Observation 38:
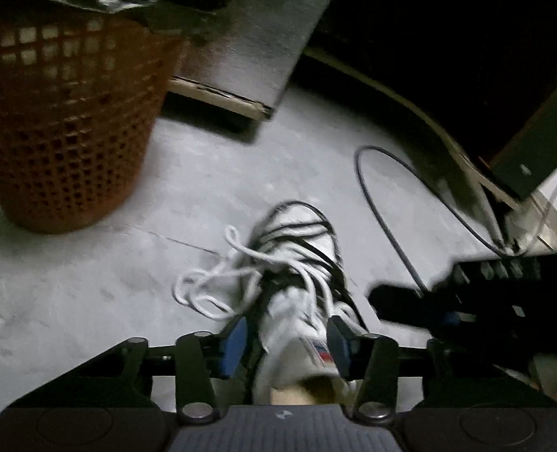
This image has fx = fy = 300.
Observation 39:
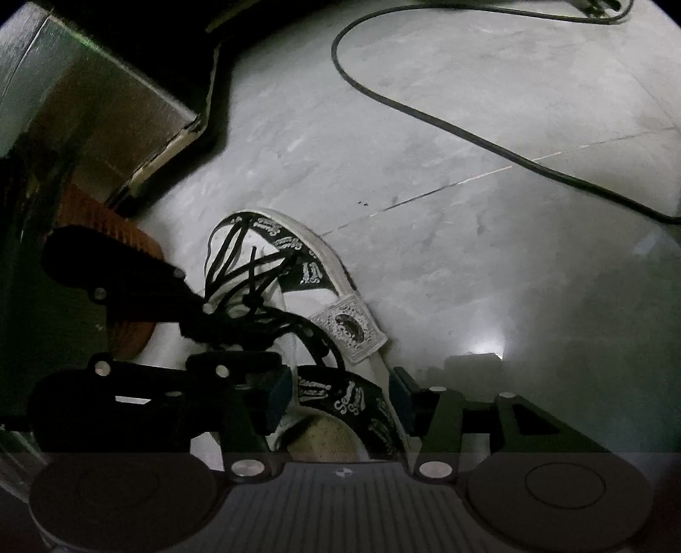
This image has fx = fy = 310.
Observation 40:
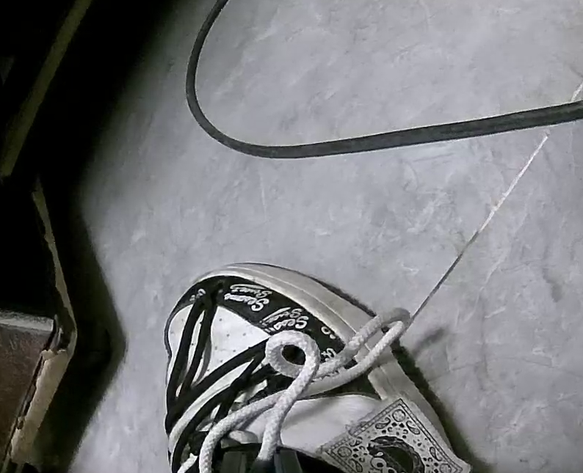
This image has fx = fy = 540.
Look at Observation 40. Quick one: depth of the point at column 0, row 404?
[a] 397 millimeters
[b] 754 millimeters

[a] 397 millimeters

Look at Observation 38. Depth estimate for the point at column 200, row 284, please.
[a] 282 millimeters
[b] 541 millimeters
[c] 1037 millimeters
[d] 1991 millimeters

[a] 282 millimeters

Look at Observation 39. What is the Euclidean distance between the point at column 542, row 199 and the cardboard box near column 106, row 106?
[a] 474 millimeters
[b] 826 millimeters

[a] 474 millimeters

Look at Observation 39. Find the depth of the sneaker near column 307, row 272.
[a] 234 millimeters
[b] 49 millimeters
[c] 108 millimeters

[a] 234 millimeters

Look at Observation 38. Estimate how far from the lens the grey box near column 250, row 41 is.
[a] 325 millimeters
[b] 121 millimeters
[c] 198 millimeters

[a] 325 millimeters

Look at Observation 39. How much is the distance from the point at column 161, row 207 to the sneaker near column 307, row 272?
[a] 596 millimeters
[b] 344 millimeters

[b] 344 millimeters

